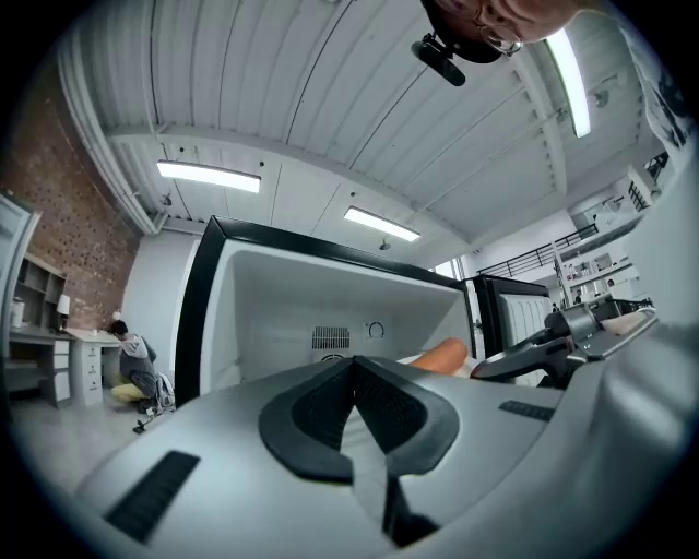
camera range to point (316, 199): 1.99 meters
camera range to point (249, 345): 0.25 meters
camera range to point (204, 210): 1.92 meters
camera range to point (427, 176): 1.61 meters
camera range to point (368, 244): 3.06 meters
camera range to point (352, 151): 1.38 meters
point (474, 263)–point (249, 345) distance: 8.27 meters
